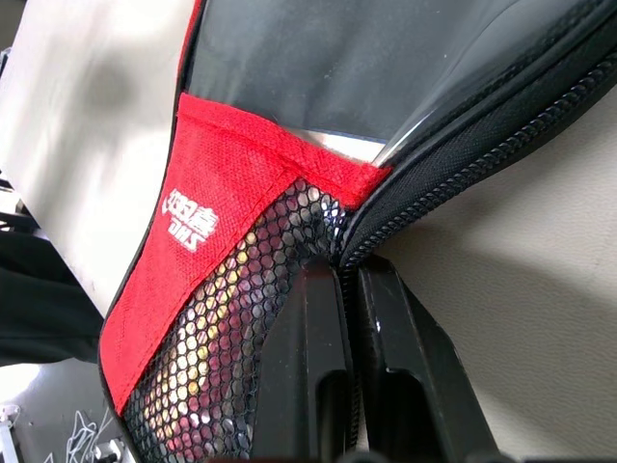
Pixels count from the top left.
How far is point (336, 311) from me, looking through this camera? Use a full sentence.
Relative to the camera, point (336, 311) sits at a depth of 6.9 cm.
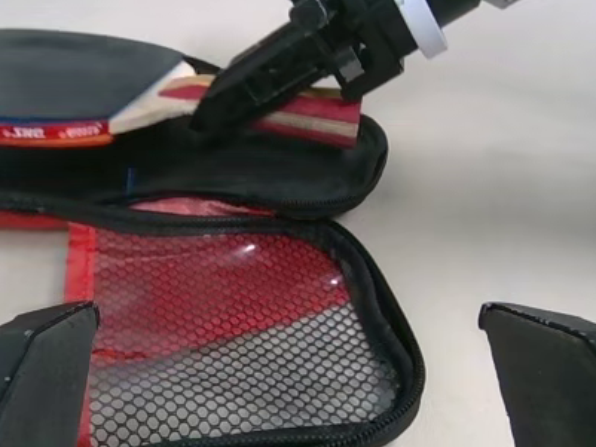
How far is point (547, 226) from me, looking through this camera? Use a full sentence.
Relative to the camera, point (547, 226) sits at a depth of 26.5 cm.
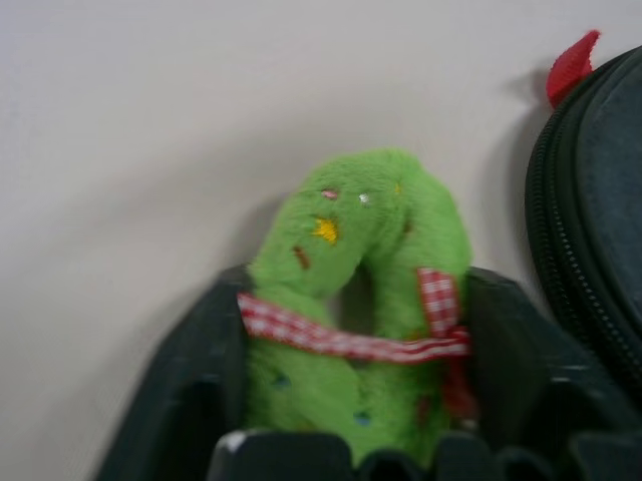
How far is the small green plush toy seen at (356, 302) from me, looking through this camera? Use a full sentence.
Relative to the camera, the small green plush toy seen at (356, 302) sits at a depth of 11.0 cm.
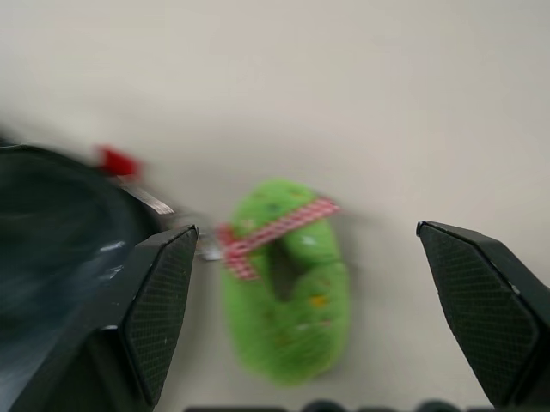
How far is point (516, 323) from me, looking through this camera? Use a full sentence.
Relative to the camera, point (516, 323) sits at a depth of 6.3 cm.
